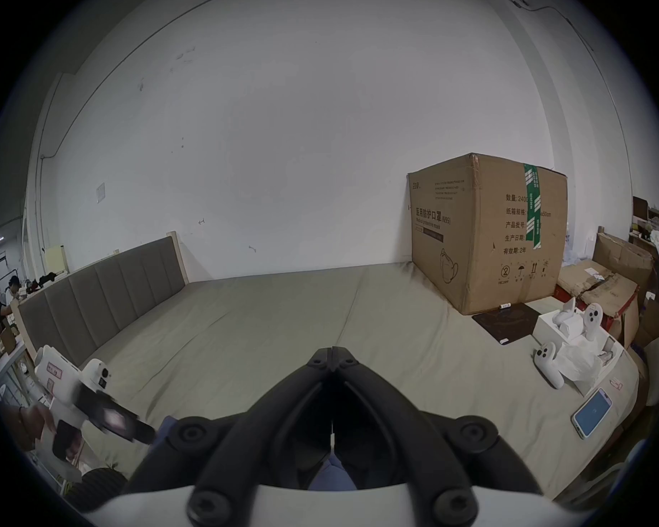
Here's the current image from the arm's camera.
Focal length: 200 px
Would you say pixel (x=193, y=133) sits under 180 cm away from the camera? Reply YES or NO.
YES
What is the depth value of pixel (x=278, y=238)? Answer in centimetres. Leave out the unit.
113.8
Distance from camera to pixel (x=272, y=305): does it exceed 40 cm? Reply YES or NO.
YES
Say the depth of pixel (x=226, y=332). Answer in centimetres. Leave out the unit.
61.1
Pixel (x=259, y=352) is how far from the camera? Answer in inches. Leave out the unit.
20.1
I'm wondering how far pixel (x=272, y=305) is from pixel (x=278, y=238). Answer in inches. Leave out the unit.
18.7
